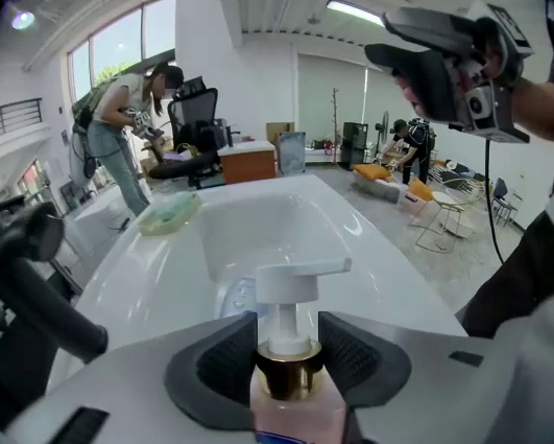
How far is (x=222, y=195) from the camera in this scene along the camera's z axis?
0.312 metres

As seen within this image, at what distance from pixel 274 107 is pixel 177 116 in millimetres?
2382

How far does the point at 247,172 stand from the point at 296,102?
111.06 inches

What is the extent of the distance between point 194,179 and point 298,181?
1.172 meters

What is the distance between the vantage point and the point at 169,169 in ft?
3.266

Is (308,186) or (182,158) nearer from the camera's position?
(308,186)

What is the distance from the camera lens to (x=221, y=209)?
282mm

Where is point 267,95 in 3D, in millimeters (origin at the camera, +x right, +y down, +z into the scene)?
(-214, -2552, 2759)

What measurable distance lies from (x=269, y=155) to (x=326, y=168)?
8.533 ft

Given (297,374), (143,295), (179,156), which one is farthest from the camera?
(179,156)

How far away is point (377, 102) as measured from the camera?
9.346 ft

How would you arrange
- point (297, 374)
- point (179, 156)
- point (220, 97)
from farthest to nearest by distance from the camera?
1. point (220, 97)
2. point (179, 156)
3. point (297, 374)

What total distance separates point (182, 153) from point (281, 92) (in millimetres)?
2817

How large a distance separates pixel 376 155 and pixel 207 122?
3818mm

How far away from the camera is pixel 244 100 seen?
2.744 meters

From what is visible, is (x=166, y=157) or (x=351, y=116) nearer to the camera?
(x=166, y=157)

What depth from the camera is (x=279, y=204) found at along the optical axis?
0.291 metres

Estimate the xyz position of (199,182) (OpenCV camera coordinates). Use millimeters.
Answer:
(-678, -356, 1314)

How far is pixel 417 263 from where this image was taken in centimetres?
114.6

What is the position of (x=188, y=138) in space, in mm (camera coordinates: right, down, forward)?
(-776, -741, 1223)

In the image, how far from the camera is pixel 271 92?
107.61 inches

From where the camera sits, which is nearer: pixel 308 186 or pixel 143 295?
pixel 143 295

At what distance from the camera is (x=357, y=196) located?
2.202 metres
